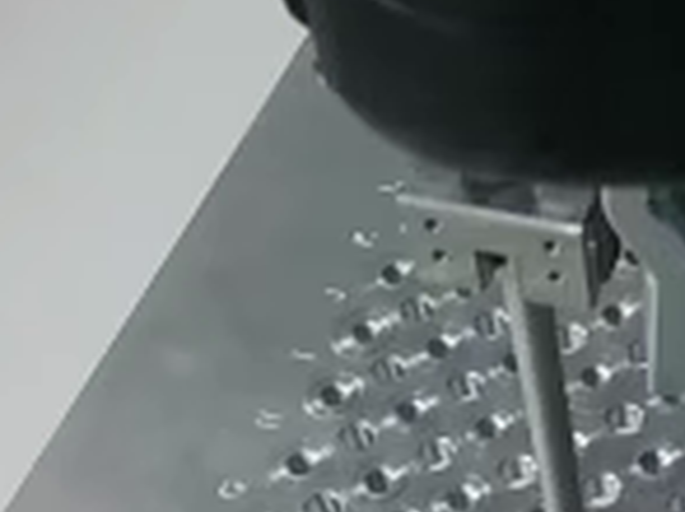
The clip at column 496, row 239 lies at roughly 21.3 cm from the camera.
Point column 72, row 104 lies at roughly 153.5 cm from the camera.
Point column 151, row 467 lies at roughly 34.5 cm from the camera.
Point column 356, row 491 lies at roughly 32.8 cm from the camera.
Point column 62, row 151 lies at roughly 149.3 cm from the camera.
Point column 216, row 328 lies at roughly 37.0 cm from the camera.
